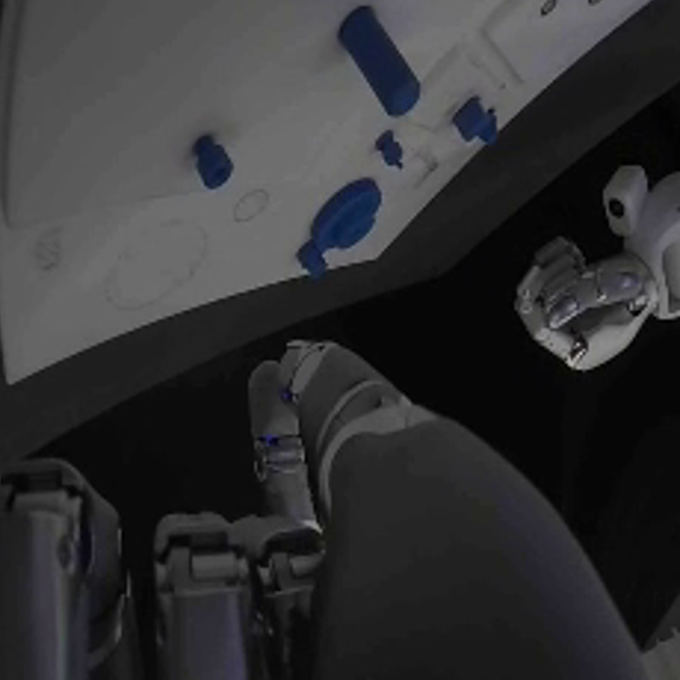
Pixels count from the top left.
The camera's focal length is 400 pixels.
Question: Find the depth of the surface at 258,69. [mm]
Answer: 143 mm.

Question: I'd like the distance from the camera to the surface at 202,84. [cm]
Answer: 13.2 cm.

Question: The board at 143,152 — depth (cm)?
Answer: 13.7 cm.

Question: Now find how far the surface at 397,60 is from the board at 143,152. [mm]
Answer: 97 mm.

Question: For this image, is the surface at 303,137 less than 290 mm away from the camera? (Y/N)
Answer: Y.

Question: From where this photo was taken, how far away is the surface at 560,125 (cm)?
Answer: 45.3 cm.

